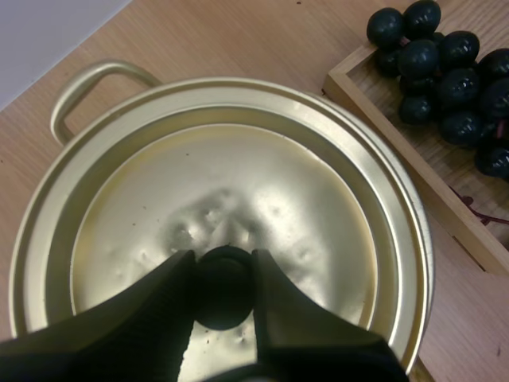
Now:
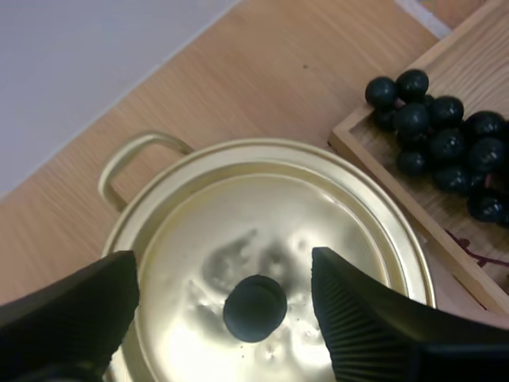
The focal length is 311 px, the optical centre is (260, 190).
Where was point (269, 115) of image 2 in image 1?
[256, 58]
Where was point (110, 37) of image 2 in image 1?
out of view
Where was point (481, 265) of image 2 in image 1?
[485, 223]
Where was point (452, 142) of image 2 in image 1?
[465, 84]
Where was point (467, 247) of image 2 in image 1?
[470, 205]
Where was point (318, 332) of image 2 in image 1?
hidden
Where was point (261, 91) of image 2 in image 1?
[248, 31]
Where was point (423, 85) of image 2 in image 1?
[434, 19]
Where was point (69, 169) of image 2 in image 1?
[30, 119]
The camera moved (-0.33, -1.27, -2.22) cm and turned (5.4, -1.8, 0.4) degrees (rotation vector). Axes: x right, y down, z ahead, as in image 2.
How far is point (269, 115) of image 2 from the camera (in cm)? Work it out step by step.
Same point in image 1: (256, 58)
Lens distortion: small
Corrected for the turn = (256, 58) rotated by (-5.4, 1.8, -0.4) degrees = (265, 91)
Disparity in y = 91 - 115 = -24 px
Pixels from centre = 91 - 190 = -99 px
Depth = (focal length * move down - pixels from centre * move ahead) / disparity = (311 * (-1.27) - (-99) * (-2.22)) / (-24) = (-394.97 - 219.78) / (-24) = -614.75 / (-24) = 25.6 cm
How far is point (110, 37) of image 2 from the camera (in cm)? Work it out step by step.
Same point in image 1: out of view, so can't triangulate
Depth by eye: about 28.0 cm
